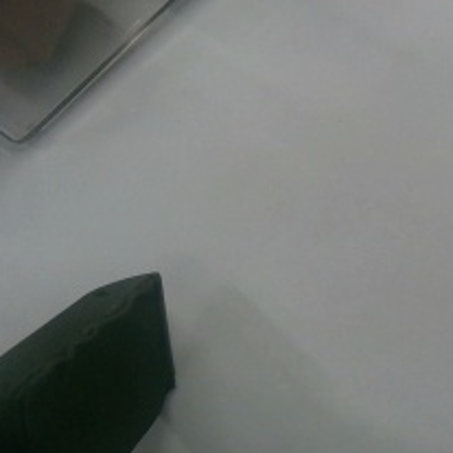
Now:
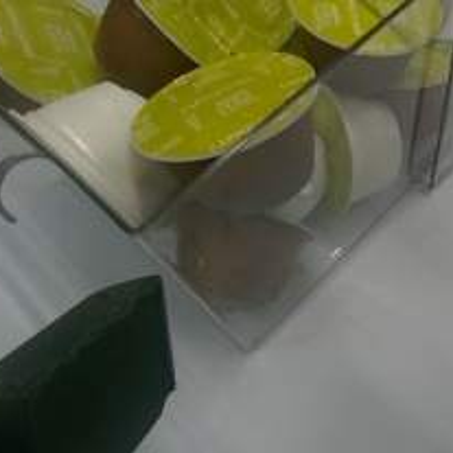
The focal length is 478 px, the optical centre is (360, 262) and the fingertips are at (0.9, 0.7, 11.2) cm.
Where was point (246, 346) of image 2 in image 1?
[12, 137]
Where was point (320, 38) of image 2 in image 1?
out of view
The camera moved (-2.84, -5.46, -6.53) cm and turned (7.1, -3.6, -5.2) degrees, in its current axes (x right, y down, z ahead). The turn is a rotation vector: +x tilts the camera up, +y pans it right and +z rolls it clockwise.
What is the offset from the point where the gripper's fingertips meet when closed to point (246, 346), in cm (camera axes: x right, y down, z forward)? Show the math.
Same point in image 1: (12, 137)
Lens distortion: small
With the camera's turn undone = (12, 137) rotated by (-7.1, 3.6, 5.2) degrees = (74, 175)
Shift in x = 74 - 246 = -172 px
Pixels from centre = 74 - 360 = -286 px
Depth = (focal length * move right - pixels from centre * move ahead) / shift = (478 * (-2.84) - (-286) * (-6.53)) / (-172) = (-1357.52 - 1867.58) / (-172) = -3225.1 / (-172) = 18.8 cm
Right of the camera = (x - centre x) * depth / focal length = (246 - 360) * 18.8 / 478 = -4.5 cm
Down from the camera = (y - centre y) * depth / focal length = (346 - 262) * 18.8 / 478 = 3.3 cm
From the fingertips = (right, down, depth) - fingertips = (-4.5, 3.3, 18.8) - (0.9, 0.7, 11.2) = (-5.4, 2.6, 7.6) cm
Between the fingers? no
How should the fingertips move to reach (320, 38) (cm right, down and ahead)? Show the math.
Same point in image 1: out of view, so can't triangulate
Depth by eye: about 15.1 cm
Right of the camera = (x - centre x) * depth / focal length = (320 - 360) * 15.1 / 478 = -1.3 cm
Down from the camera = (y - centre y) * depth / focal length = (38 - 262) * 15.1 / 478 = -7.1 cm
From the fingertips = (right, down, depth) - fingertips = (-1.3, -7.1, 15.1) - (0.9, 0.7, 11.2) = (-2.2, -7.8, 3.9) cm
Between the fingers? no
